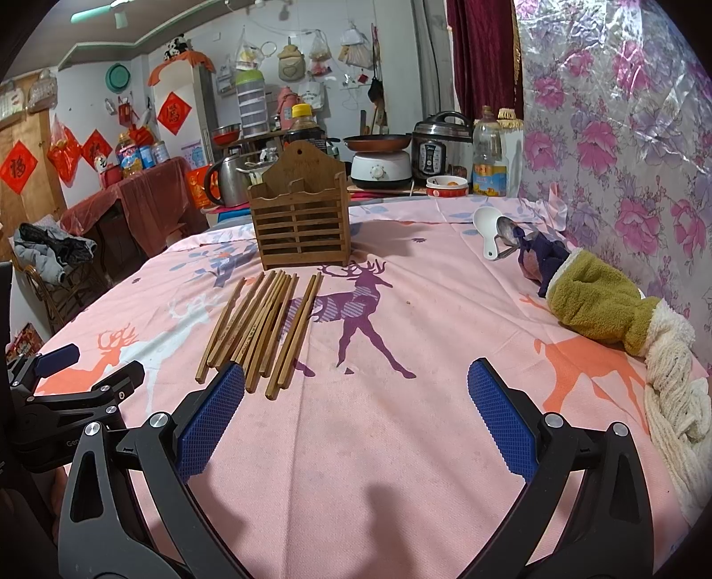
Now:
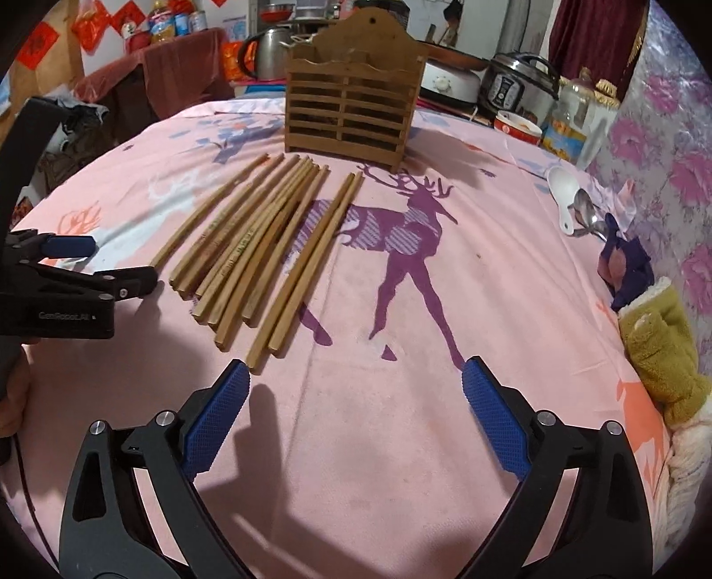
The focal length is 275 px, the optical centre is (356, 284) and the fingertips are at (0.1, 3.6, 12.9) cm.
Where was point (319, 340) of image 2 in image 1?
[307, 374]
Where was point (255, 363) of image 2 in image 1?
[271, 393]
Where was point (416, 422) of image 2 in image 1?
[369, 400]
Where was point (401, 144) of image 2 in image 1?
[344, 243]
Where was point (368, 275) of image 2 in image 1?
[332, 335]
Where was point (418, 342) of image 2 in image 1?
[368, 363]
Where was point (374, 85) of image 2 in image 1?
[312, 206]
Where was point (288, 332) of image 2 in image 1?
[288, 374]
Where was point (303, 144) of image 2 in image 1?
[275, 262]
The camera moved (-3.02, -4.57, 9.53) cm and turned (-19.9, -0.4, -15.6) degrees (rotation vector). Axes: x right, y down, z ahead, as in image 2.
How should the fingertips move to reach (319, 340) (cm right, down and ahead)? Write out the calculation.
Match in image 1: (307, 374)
Lens distortion: small
Corrected for the turn = (307, 374) rotated by (19.9, 0.4, 15.6) degrees = (302, 261)
Disparity in y = 261 - 340 = -79 px
Pixels from centre = 261 - 284 = -23 px
Depth = (focal length * move down - pixels from centre * move ahead) / disparity = (275 * (-4.57) - (-23) * 9.53) / (-79) = (-1256.75 - (-219.19)) / (-79) = -1037.56 / (-79) = 13.1 cm
Right of the camera = (x - centre x) * depth / focal length = (319 - 356) * 13.1 / 275 = -1.8 cm
Down from the camera = (y - centre y) * depth / focal length = (340 - 284) * 13.1 / 275 = 2.7 cm
Offset = (right, down, depth) - fingertips = (-1.8, 2.7, 13.1) - (0.1, 3.6, 12.9) = (-1.9, -0.9, 0.2) cm
Between the fingers? maybe
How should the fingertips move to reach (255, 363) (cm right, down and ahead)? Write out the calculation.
Match in image 1: (271, 393)
Lens distortion: small
Corrected for the turn = (271, 393) rotated by (19.9, 0.4, 15.6) degrees = (266, 269)
Disparity in y = 269 - 363 = -94 px
Pixels from centre = 269 - 284 = -15 px
Depth = (focal length * move down - pixels from centre * move ahead) / disparity = (275 * (-4.57) - (-15) * 9.53) / (-94) = (-1256.75 - (-142.95)) / (-94) = -1113.8 / (-94) = 11.8 cm
Right of the camera ≈ -4.7 cm
Down from the camera ≈ 3.7 cm
Offset = (right, down, depth) - fingertips = (-4.7, 3.7, 11.8) - (0.1, 3.6, 12.9) = (-4.8, 0.1, -1.1) cm
Between the fingers? maybe
